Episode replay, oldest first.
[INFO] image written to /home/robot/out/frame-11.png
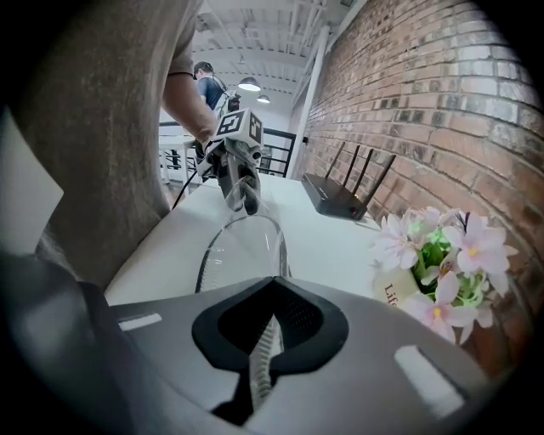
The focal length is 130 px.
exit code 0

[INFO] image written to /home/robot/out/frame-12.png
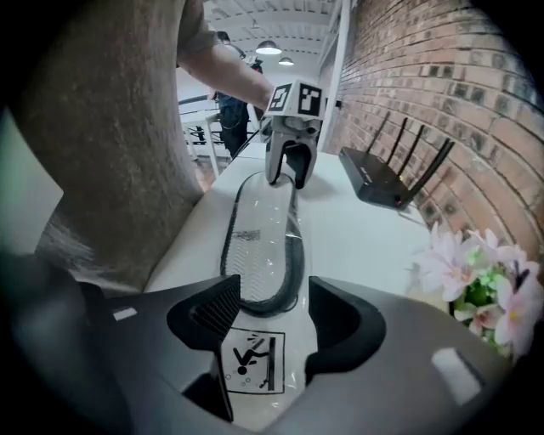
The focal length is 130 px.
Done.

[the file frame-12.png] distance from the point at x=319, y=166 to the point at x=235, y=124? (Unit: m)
1.297 m
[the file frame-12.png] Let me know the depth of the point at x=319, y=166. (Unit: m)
0.377 m
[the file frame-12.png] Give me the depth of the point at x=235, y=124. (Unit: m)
1.208 m
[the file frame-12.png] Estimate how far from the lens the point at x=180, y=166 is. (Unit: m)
0.199 m
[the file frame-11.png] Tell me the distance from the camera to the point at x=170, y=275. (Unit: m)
0.139 m
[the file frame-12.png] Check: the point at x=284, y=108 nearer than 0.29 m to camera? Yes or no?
yes
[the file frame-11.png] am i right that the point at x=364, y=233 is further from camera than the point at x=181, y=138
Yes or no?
no
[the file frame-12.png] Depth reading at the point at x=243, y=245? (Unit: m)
0.192 m
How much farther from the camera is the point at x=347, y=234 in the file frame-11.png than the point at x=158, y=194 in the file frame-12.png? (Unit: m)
0.140 m
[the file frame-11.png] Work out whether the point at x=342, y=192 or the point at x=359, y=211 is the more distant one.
the point at x=342, y=192
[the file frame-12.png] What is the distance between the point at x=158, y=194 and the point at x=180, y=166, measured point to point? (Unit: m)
0.071 m
